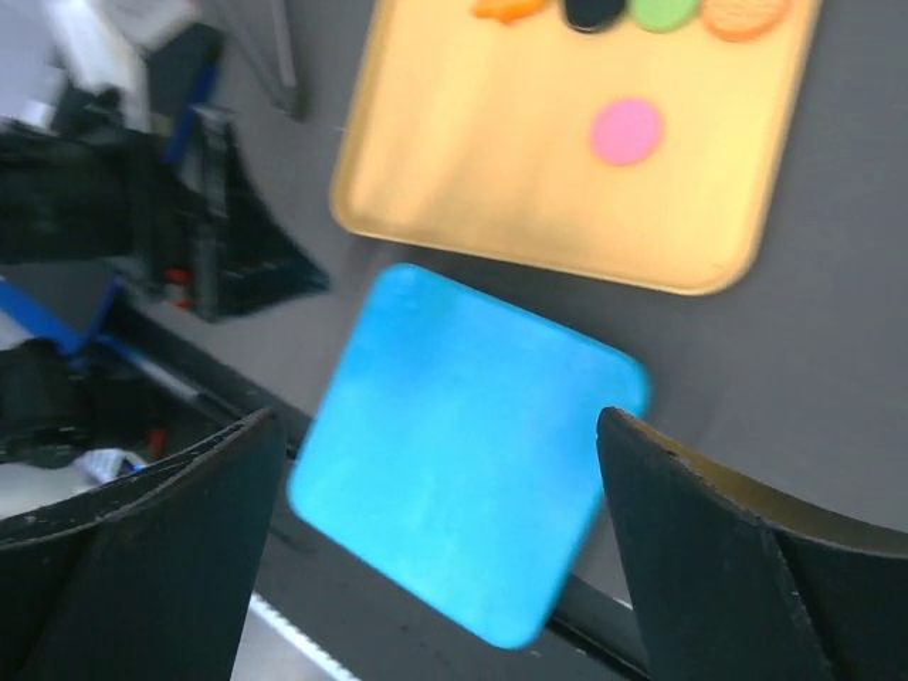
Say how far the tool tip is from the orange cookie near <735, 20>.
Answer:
35 cm
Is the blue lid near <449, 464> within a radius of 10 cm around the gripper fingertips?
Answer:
no
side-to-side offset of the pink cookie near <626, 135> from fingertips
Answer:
12 cm right
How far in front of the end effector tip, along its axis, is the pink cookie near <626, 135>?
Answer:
26 cm
